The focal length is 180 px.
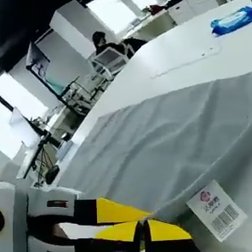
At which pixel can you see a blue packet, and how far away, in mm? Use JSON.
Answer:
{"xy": [234, 20], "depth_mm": 428}

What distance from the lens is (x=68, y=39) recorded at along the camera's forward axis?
4396 mm

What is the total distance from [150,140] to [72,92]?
2.32 metres

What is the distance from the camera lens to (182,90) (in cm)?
42.3

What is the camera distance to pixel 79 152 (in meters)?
0.68

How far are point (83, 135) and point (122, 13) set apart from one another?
6.01 meters

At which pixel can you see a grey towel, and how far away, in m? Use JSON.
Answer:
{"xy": [179, 138], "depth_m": 0.315}

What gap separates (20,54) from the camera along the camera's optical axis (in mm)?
4121

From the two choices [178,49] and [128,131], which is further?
[178,49]

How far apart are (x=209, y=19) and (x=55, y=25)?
475.2 centimetres

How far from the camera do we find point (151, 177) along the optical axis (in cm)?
30.2

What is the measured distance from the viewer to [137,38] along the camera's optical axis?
3.34 m

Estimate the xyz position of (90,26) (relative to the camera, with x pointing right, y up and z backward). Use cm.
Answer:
(-96.4, 264.8, -420.9)

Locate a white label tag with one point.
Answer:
[217, 209]

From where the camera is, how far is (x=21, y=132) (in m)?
1.05

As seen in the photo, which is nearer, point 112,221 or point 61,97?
point 112,221

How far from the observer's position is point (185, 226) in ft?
0.63

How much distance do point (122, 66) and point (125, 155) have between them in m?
2.86

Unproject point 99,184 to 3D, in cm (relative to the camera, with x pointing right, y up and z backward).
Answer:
(-6.6, -14.0, -41.5)

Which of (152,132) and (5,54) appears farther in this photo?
(5,54)
